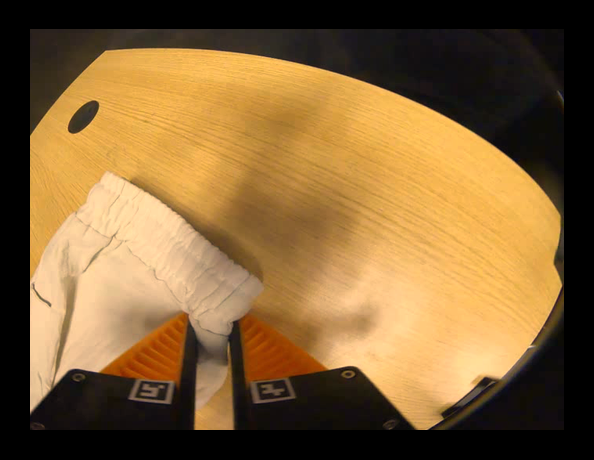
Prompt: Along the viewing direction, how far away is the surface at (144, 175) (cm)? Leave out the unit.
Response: 16.5

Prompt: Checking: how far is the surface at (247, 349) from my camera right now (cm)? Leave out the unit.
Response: 9.8

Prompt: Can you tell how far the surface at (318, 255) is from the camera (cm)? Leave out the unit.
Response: 15.1

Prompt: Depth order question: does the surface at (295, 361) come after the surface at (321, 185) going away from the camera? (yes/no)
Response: no

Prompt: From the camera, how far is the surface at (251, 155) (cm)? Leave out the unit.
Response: 16.6

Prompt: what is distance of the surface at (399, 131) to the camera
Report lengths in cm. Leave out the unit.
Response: 16.8

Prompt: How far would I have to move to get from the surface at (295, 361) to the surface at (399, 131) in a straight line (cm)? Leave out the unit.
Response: 17.7

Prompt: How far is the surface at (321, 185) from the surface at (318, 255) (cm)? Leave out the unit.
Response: 4.9

